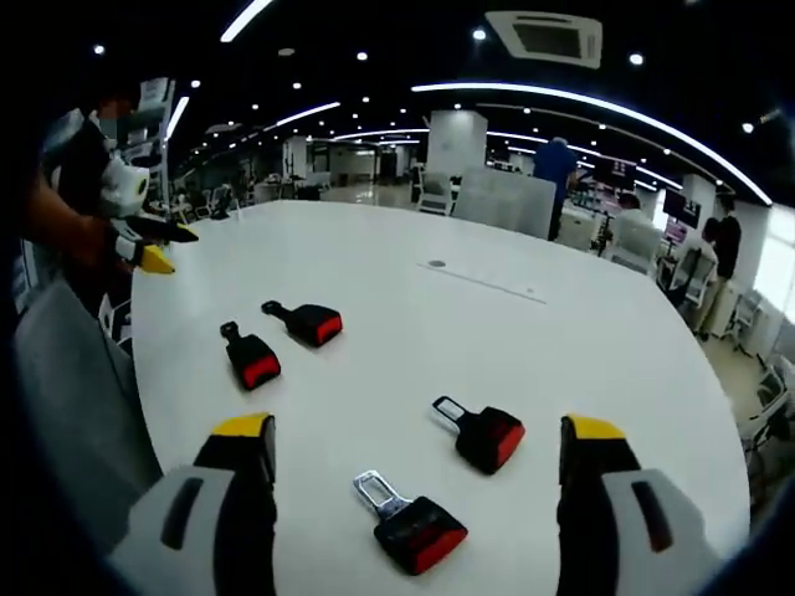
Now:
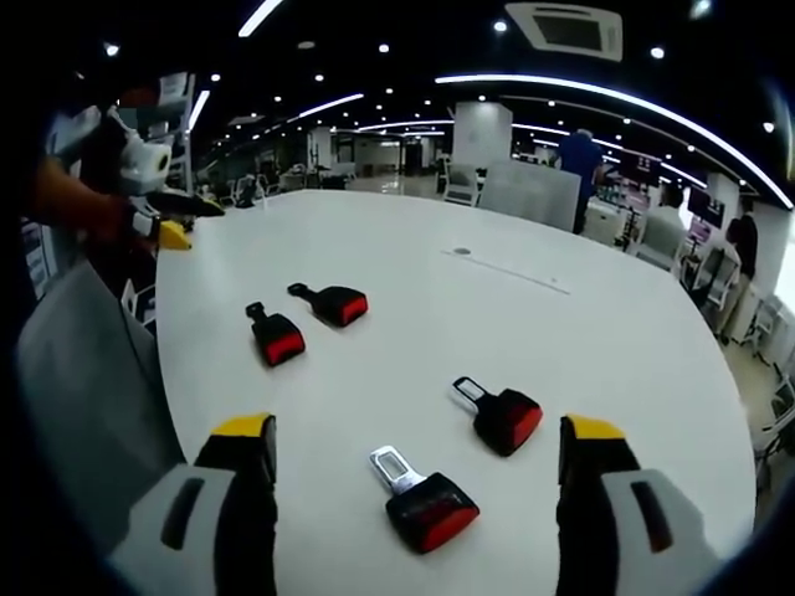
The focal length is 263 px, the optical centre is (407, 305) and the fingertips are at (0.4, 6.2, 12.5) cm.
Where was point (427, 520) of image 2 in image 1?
[416, 543]
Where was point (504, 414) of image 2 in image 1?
[487, 432]
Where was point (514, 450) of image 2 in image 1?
[498, 468]
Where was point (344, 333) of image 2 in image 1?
[320, 353]
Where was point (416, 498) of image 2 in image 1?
[403, 522]
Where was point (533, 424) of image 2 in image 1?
[516, 441]
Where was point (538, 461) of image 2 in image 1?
[523, 478]
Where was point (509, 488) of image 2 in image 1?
[496, 507]
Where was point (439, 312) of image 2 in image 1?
[415, 328]
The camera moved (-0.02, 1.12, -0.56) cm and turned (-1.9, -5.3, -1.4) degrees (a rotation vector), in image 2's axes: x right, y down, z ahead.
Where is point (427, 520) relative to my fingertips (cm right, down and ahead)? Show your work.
Same point in image 1: (416, 543)
Lens distortion: too large to triangulate
Estimated depth ≈ 11.9 cm
Right of the camera ≈ 1.2 cm
Down from the camera ≈ 13.0 cm
Offset = (right, down, depth) - fingertips = (1.2, 13.0, 11.9) - (0.4, 6.2, 12.5) = (0.8, 6.8, -0.6) cm
Between the fingers? no
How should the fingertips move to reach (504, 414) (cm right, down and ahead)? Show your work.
Same point in image 1: (487, 432)
Lens distortion: too large to triangulate
Estimated depth ≈ 18.7 cm
Right of the camera ≈ 7.7 cm
Down from the camera ≈ 8.7 cm
Offset = (right, down, depth) - fingertips = (7.7, 8.7, 18.7) - (0.4, 6.2, 12.5) = (7.3, 2.5, 6.2) cm
Between the fingers? no
